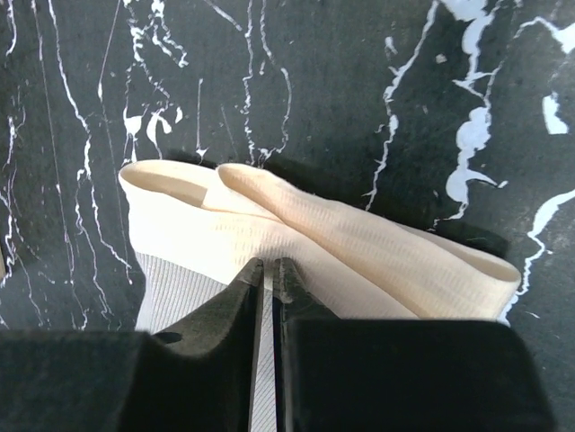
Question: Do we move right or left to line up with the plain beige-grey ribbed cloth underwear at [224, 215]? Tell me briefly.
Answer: Looks like left.

